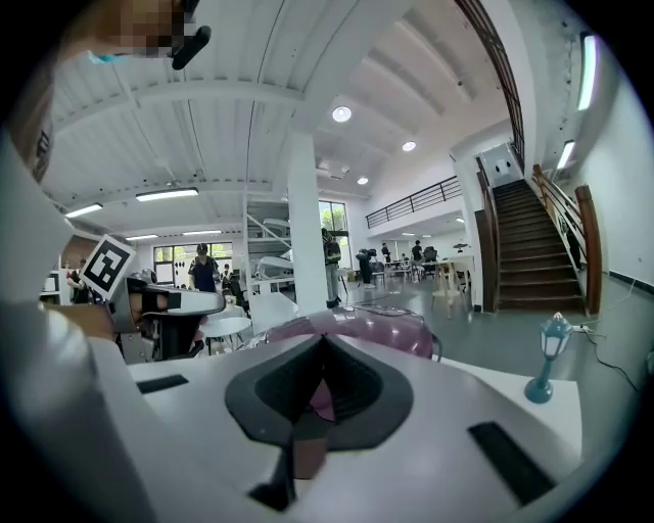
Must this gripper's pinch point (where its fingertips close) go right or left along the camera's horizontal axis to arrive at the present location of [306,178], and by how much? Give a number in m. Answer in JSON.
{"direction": "left", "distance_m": 0.201}

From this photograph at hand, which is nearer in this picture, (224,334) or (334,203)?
(224,334)

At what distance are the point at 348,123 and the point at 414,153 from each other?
3359mm

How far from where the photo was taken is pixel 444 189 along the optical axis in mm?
4857

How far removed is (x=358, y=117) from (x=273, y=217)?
5220 mm

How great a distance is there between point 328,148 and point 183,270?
7569 mm

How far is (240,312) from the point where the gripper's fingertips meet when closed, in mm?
2270

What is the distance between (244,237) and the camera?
135.5 cm

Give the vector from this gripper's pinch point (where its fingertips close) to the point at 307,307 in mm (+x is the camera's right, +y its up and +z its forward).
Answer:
(-174, -408, 1311)

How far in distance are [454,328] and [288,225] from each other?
7.257ft

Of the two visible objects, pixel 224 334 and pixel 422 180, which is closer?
pixel 224 334

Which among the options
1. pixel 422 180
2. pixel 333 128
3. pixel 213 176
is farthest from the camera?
pixel 422 180

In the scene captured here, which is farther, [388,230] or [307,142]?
[388,230]

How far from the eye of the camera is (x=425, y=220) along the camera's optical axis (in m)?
5.683

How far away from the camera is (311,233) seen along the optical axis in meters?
1.461

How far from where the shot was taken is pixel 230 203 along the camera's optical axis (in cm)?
343.4

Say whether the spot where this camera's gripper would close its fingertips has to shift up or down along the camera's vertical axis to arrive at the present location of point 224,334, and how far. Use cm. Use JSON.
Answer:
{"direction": "down", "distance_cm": 54.0}

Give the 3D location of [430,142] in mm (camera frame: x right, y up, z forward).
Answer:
(4380, 4902, 4837)

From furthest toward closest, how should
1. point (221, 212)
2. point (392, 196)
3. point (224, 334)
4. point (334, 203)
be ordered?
1. point (334, 203)
2. point (392, 196)
3. point (221, 212)
4. point (224, 334)

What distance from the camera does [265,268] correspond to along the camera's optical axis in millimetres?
1507

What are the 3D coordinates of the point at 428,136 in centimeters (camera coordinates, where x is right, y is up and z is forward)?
(434.4, 521.9, 481.6)

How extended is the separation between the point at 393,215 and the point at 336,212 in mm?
2924

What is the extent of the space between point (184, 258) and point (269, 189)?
4.796 metres

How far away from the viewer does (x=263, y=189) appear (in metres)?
2.880

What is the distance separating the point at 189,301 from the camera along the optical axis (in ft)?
0.477

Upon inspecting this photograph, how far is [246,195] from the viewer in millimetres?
1417

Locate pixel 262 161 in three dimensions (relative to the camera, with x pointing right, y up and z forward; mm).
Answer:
(-1069, 1626, 2229)
